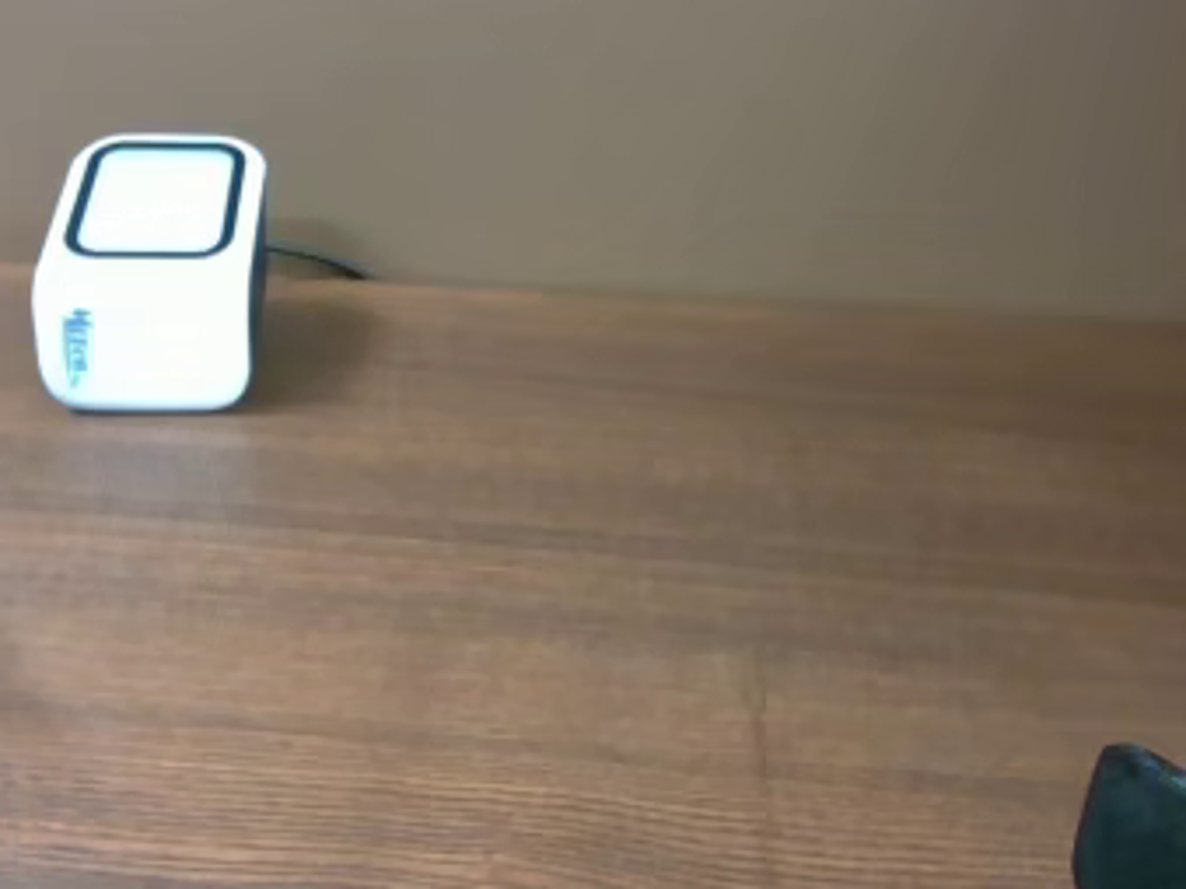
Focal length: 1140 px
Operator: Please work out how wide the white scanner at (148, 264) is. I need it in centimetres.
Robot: 9.4 cm
